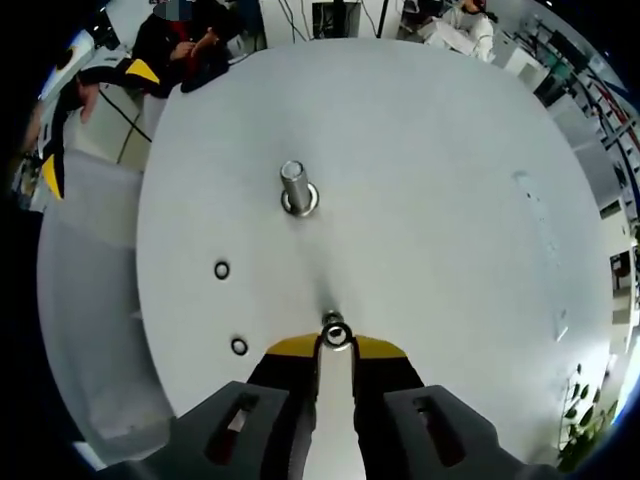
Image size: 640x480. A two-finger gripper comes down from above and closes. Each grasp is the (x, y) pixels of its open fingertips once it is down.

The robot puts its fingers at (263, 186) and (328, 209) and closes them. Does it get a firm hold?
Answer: Yes

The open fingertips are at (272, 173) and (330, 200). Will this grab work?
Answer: Yes

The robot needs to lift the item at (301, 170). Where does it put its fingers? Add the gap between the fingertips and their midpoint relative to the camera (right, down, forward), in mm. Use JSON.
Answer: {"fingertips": [[273, 195], [320, 182]], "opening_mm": 41, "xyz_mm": [-26, -48, 173]}

